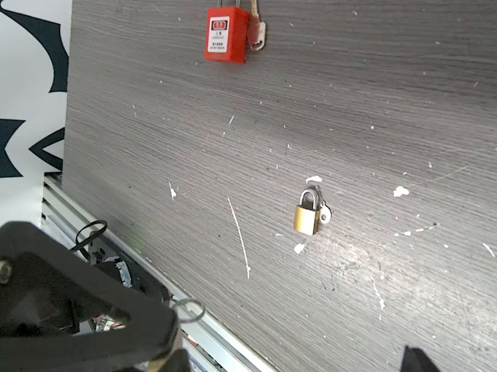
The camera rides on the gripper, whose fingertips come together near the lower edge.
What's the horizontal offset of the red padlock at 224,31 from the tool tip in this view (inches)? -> Left by 2.6 inches.
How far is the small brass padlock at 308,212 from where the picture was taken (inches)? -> 11.4 inches.
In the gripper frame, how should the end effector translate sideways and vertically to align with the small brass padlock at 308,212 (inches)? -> Right by 0.4 inches, down by 2.9 inches.
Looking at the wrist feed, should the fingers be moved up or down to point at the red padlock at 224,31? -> Up.
